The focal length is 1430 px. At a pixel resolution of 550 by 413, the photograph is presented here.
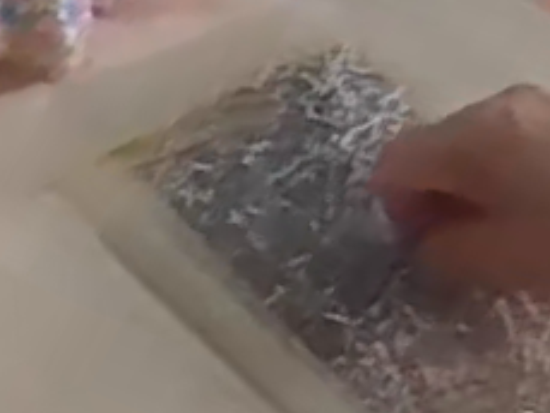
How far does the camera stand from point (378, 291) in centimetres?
51.3

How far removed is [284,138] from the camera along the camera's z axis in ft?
1.85

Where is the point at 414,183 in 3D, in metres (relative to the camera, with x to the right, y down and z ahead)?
(0.048, -0.008, 0.506)

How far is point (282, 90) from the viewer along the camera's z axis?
586mm

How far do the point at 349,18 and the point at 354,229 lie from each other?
0.16 metres

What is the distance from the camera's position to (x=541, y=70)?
2.228 feet

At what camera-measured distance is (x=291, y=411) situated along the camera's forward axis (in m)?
0.48

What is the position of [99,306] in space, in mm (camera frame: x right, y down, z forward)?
(-62, 35, 498)

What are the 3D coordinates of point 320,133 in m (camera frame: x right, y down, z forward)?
(0.018, -0.029, 0.566)

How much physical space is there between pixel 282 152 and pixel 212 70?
0.07m

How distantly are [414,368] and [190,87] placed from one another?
0.17 meters

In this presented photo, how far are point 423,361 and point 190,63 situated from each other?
0.17 m

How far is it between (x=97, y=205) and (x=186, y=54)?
9.8 cm

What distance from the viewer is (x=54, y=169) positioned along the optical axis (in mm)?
555

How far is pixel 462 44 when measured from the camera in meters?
0.67

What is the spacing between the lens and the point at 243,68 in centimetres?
61.6

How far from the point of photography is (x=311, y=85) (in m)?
0.59

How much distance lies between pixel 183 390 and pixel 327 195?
10.5 centimetres
